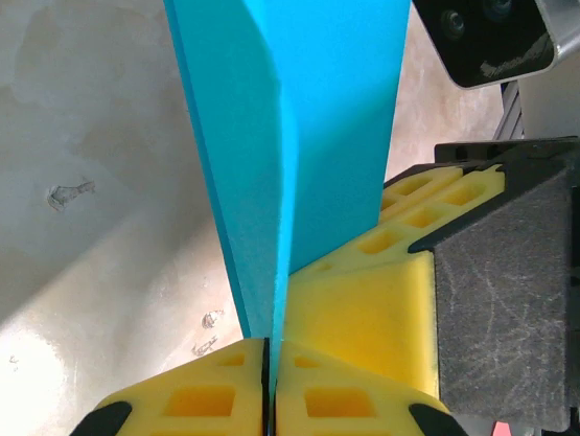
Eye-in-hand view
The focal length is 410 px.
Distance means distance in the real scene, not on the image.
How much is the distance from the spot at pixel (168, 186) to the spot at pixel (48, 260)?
44 mm.
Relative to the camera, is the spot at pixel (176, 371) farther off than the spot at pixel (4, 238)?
Nope.
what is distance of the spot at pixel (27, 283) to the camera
106 mm.
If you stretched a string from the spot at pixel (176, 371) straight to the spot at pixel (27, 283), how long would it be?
60 mm.
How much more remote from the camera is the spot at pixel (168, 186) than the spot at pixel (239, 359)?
57 mm.
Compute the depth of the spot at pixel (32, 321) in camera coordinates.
107 mm.
